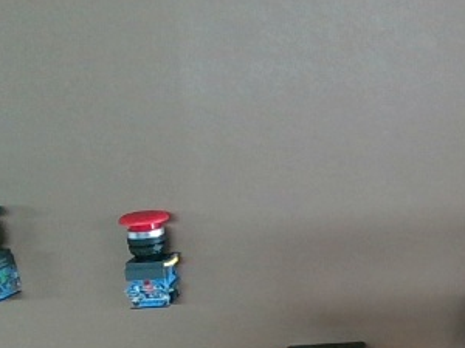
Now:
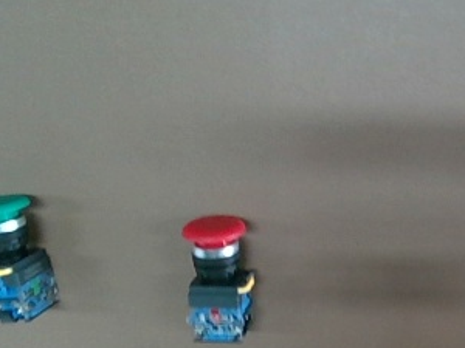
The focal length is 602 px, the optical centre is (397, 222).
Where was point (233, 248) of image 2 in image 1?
[159, 231]
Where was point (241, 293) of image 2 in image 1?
[166, 266]
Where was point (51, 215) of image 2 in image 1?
[14, 221]
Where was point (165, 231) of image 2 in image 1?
[106, 227]
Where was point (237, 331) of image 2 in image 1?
[165, 298]
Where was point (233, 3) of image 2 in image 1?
[151, 51]
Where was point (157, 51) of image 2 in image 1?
[96, 89]
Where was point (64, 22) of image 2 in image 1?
[24, 71]
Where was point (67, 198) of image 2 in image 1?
[27, 206]
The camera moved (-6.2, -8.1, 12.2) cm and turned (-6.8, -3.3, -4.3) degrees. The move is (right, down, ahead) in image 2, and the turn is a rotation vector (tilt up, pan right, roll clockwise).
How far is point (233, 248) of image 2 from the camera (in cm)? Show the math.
Same point in image 1: (159, 231)
Lens distortion: small
Without the rotation = (159, 231) rotated by (6.8, 3.3, 4.3) degrees = (199, 144)
Shift in y = 144 - 248 = -104 px
Pixels from centre = 144 - 222 = -78 px
Depth = (focal length * move down - pixels from centre * move ahead) / shift = (602 * (-8.1) - (-78) * 12.2) / (-104) = (-4876.2 - (-951.6)) / (-104) = -3924.6 / (-104) = 37.7 cm
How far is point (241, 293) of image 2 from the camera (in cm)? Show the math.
Same point in image 1: (166, 266)
Lens distortion: small
Without the rotation = (166, 266) rotated by (6.8, 3.3, 4.3) degrees = (205, 179)
Shift in y = 179 - 293 = -114 px
Pixels from centre = 179 - 222 = -43 px
Depth = (focal length * move down - pixels from centre * move ahead) / shift = (602 * (-8.1) - (-43) * 12.2) / (-114) = (-4876.2 - (-524.6)) / (-114) = -4351.6 / (-114) = 38.2 cm
